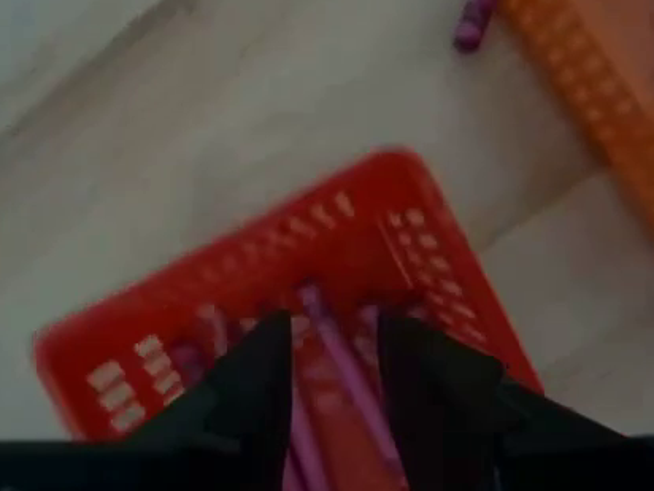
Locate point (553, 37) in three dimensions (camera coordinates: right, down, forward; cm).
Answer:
(6.3, -5.8, 14.6)

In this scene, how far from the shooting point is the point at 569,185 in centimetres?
17.8

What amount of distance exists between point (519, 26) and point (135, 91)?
5.18 inches

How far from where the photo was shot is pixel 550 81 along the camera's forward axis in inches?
6.83

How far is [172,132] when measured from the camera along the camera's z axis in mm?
181

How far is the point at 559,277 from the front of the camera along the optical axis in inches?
7.18

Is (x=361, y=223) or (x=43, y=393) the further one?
(x=43, y=393)

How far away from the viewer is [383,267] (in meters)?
0.17

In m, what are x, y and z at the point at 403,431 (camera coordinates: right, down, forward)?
(0.013, 0.031, 0.087)

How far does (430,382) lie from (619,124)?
107mm

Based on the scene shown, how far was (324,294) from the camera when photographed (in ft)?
0.58

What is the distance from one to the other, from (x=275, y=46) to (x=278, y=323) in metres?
0.12

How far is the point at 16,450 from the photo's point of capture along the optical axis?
0.03 m

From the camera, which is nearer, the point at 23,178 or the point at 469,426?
the point at 469,426

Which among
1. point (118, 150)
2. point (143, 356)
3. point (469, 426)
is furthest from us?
point (118, 150)

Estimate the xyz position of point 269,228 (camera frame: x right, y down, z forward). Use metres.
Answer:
(-0.016, -0.005, 0.139)

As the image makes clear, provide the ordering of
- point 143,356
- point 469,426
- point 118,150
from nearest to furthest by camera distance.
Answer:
point 469,426
point 143,356
point 118,150

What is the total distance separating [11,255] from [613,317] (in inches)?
8.67

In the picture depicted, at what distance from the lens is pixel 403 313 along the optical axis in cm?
17.5

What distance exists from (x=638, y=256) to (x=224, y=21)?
0.535 feet

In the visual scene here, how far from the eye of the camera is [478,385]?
7.1cm

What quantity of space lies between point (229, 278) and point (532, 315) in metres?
0.11

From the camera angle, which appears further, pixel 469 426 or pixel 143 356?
pixel 143 356
